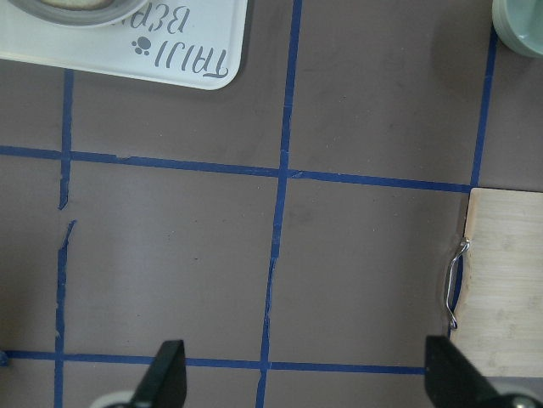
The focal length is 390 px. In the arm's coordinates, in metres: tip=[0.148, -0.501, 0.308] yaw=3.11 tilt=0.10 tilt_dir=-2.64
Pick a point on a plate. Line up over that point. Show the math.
Plate: pixel (64, 17)
Where the gripper would land: (261, 237)
Gap right in the image ≈ -0.203 m
Gap up in the image ≈ 0.244 m
Image right, in the arm's axes = (cos(yaw), sin(yaw)) = (cos(3.11), sin(3.11)) = (-1.000, 0.032)
Image up, in the arm's axes = (-sin(yaw), cos(yaw)) = (-0.032, -1.000)
Move = gap right × image right + gap up × image up = -0.203 × (-1.000, 0.032) + 0.244 × (-0.032, -1.000) = (0.195, -0.250) m
New position = tip + move = (0.148, -0.501) + (0.195, -0.250) = (0.343, -0.751) m
Distance to move = √(0.195² + (-0.250)²) = 0.317 m
Already lined up (within 0.02 m)? 0.317 ≥ 0.02, so no
